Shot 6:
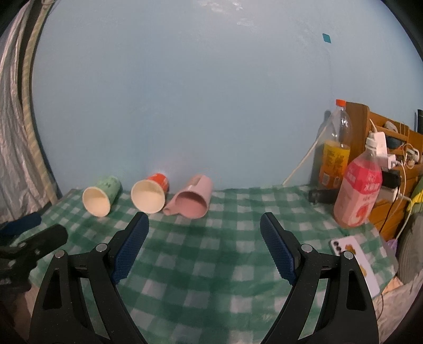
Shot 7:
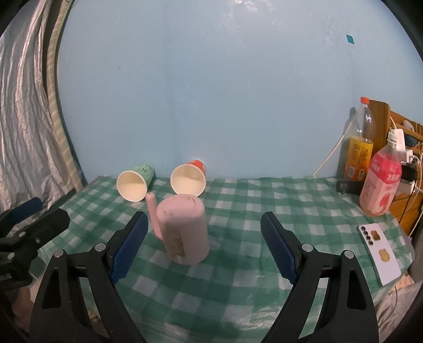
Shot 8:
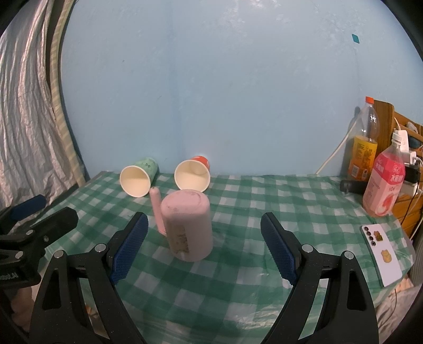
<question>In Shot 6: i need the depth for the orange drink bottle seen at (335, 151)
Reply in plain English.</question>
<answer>Depth: 31.7 cm.</answer>
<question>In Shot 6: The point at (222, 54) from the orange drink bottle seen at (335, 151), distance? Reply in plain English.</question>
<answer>Roughly 36.9 cm.</answer>
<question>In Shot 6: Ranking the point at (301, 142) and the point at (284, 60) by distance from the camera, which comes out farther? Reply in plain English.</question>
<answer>That would be the point at (301, 142).</answer>
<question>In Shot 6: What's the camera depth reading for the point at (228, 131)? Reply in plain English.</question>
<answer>Somewhere near 39.8 cm.</answer>
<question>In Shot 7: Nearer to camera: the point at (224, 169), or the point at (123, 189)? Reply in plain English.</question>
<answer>The point at (123, 189) is closer to the camera.</answer>
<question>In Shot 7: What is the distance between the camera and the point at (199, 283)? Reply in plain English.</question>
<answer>Looks like 19.1 cm.</answer>
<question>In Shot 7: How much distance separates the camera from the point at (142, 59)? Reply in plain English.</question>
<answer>36.7 cm from the camera.</answer>
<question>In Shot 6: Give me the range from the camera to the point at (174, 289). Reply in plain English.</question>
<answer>Estimated at 19.7 cm.</answer>
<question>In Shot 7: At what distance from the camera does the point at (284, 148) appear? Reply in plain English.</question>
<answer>Depth: 41.5 cm.</answer>
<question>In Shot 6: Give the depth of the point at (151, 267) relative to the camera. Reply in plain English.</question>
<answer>It's 23.4 cm away.</answer>
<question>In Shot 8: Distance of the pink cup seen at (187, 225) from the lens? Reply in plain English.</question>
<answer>Around 19.4 cm.</answer>
